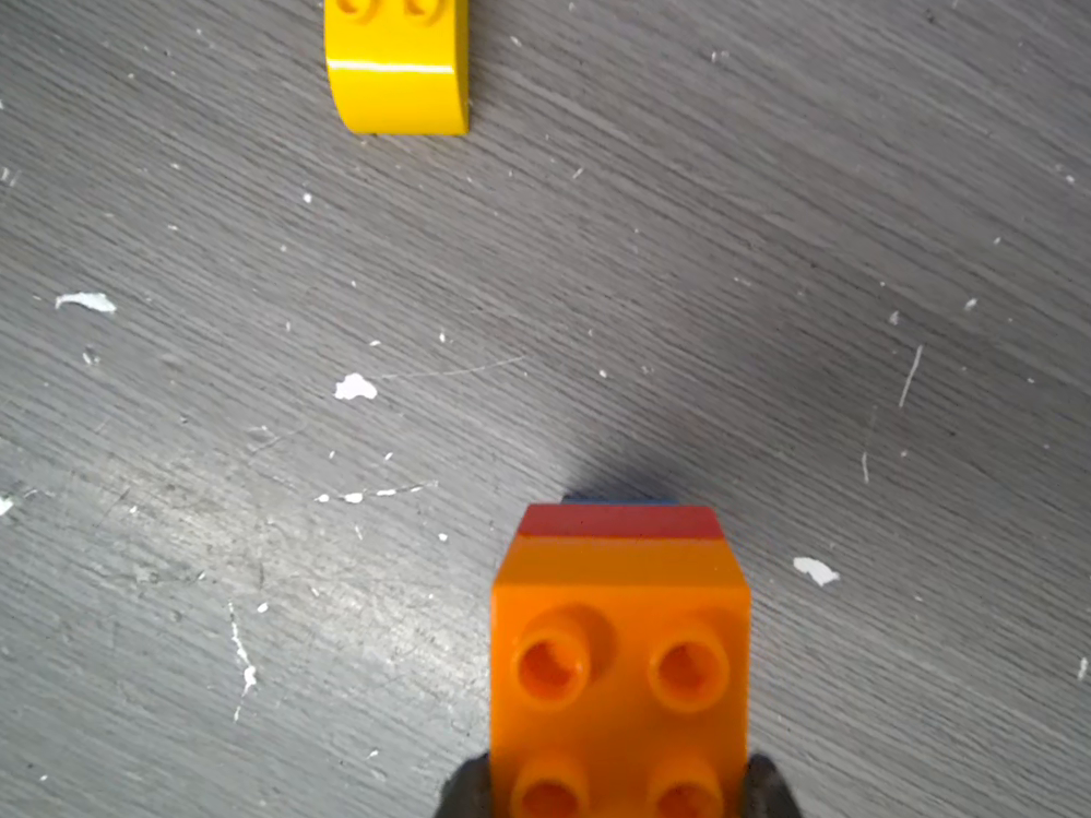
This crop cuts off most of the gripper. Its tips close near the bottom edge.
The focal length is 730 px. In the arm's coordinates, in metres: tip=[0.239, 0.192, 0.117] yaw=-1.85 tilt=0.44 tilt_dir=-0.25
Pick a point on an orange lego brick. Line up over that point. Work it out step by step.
Orange lego brick: pixel (621, 594)
Going straight down, the gripper lands at: (630, 794)
Gap right in the picture ~ -0.001 m
Gap up in the picture ~ 0.027 m
Picture right, in the arm's axes = (cos(yaw), sin(yaw)) = (cos(-1.85), sin(-1.85)) = (-0.276, -0.961)
Picture up, in the arm's axes = (-sin(yaw), cos(yaw)) = (0.961, -0.276)
Move = gap right * picture right + gap up * picture up = -0.001 * (-0.276, -0.961) + 0.027 * (0.961, -0.276) = (0.026, -0.006) m
New position = tip + move = (0.239, 0.192) + (0.026, -0.006) = (0.265, 0.186) m
Distance to move = sqrt(0.026**2 + (-0.006)**2) = 0.027 m
Lined up to begin with (within 0.02 m)? 0.027 >= 0.02, so no
